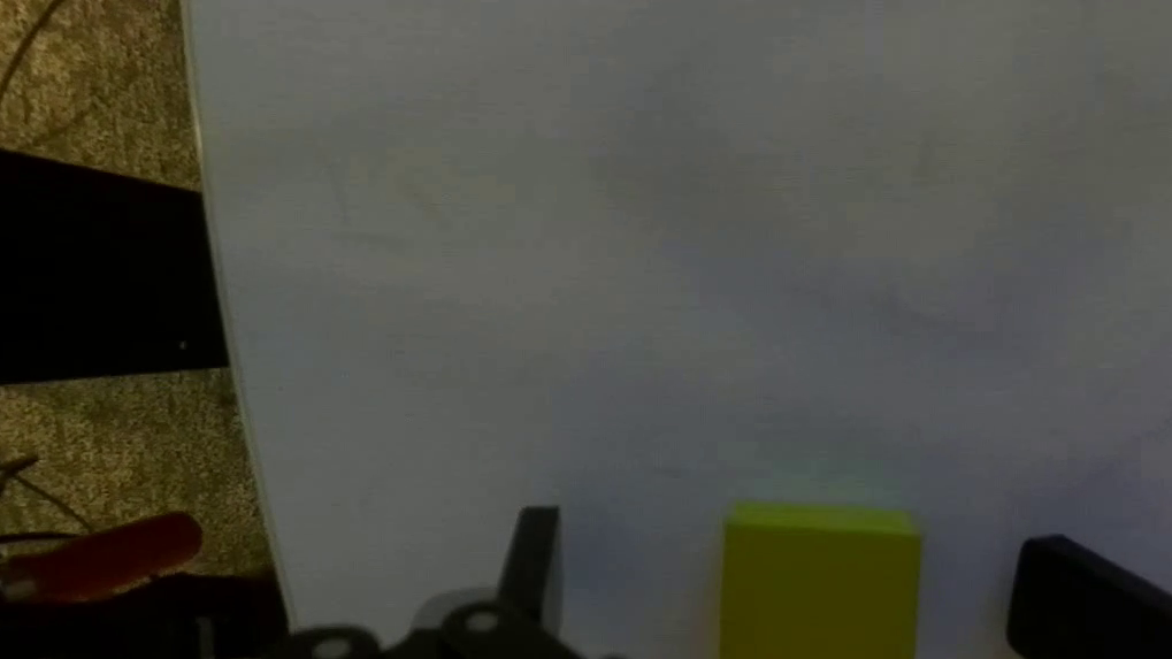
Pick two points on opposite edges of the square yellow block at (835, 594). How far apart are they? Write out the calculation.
True span: about 3.3 cm
Opposite edges: (721, 588), (917, 599)
Span in the image = sqrt((917 - 721)^2 + (599 - 588)^2) = 196 px
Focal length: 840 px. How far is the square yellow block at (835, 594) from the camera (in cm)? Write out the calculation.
Distance = focal length * true span / span in the image = 840 * 3.3 / 196 = 14.1 cm
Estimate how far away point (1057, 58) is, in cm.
14.0
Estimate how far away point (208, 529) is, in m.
1.025
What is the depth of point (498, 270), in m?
0.161
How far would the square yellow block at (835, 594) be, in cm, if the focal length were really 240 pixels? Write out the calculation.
Distance = focal length * true span / span in the image = 240 * 3.3 / 196 = 4.0 cm
